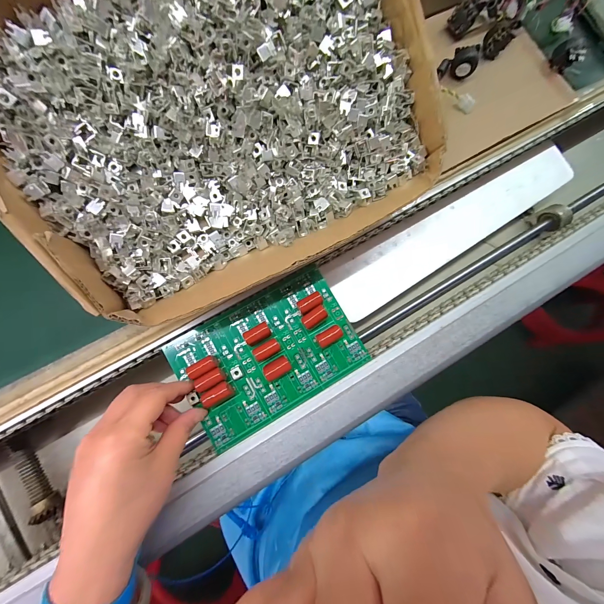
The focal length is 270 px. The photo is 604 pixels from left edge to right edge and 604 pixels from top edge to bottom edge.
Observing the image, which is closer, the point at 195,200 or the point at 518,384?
the point at 195,200

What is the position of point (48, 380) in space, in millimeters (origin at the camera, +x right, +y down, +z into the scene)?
(-242, 75, 254)

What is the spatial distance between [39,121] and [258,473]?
0.353m

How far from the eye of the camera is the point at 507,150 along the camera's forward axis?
33.6 cm

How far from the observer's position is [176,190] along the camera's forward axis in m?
0.251

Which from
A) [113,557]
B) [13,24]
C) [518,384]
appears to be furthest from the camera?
[518,384]

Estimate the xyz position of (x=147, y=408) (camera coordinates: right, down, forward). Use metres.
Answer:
(-0.121, 0.083, 0.209)

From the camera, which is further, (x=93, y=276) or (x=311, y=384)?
(x=311, y=384)

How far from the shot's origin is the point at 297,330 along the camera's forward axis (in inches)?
11.37

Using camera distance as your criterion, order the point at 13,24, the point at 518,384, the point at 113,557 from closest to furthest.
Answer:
1. the point at 113,557
2. the point at 13,24
3. the point at 518,384

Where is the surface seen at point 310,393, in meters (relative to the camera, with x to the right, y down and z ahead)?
(0.009, 0.096, 0.282)

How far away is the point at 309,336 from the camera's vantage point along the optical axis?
0.288 metres

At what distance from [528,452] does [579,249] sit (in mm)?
254

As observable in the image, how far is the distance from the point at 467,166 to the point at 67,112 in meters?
0.405

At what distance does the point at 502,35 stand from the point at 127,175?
458 millimetres

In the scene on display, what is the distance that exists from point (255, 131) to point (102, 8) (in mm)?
139

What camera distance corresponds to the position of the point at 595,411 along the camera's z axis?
102.5 cm

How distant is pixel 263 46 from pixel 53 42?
163mm

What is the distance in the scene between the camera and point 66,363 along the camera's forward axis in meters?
0.258

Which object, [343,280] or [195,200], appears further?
[343,280]

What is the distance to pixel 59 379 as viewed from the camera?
0.257 meters

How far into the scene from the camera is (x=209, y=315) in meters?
0.281

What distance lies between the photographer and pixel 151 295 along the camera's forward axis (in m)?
0.241
